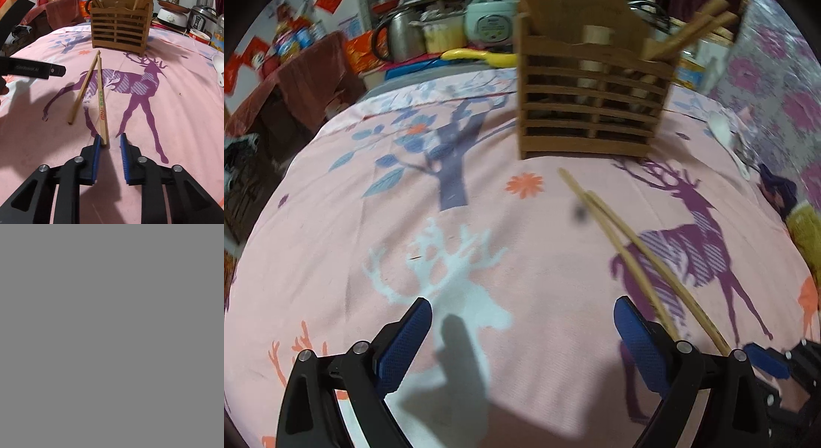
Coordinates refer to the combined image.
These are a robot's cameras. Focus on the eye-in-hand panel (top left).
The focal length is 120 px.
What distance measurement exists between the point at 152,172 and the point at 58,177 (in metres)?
0.062

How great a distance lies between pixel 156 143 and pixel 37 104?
18.2 cm

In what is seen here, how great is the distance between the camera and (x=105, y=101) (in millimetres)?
163

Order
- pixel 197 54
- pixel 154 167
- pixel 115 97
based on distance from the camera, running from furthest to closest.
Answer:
1. pixel 197 54
2. pixel 115 97
3. pixel 154 167

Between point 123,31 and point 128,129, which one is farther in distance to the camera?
point 123,31

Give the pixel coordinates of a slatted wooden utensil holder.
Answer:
(120, 32)

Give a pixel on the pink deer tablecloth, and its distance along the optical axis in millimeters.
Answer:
(186, 119), 137 millimeters

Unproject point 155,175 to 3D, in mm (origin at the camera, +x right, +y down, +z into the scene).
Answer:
(27, 39, 61)

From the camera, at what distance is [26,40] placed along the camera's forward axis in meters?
1.212

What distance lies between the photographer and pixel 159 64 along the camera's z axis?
223 millimetres

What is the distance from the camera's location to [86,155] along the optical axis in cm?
8.5

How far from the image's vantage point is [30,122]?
13.9cm

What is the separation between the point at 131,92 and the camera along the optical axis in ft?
0.562

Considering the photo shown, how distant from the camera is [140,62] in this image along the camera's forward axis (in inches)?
8.97

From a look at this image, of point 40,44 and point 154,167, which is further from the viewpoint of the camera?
point 40,44

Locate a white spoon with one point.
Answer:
(219,68)

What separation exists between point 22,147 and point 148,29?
334 mm

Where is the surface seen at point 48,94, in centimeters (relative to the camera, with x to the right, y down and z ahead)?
(-10.5, -2.8, 17.2)

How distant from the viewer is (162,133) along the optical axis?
0.129 metres

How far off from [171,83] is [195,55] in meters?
0.257
